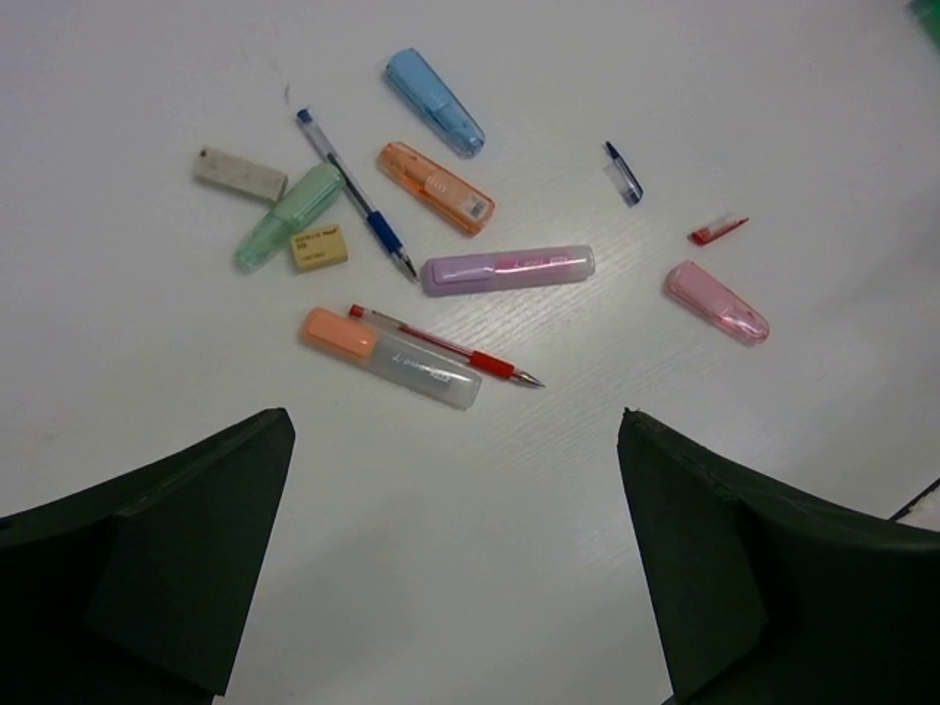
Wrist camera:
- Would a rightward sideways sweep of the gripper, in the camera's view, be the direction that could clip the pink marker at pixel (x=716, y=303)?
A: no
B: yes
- B
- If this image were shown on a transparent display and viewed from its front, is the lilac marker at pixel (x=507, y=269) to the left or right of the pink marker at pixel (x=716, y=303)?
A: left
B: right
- A
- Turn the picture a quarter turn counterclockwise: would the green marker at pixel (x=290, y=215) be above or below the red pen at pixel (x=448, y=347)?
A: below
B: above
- A
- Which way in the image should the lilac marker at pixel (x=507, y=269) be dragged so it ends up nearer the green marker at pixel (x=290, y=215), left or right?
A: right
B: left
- B
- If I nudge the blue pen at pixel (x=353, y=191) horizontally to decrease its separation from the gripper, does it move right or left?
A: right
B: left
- A
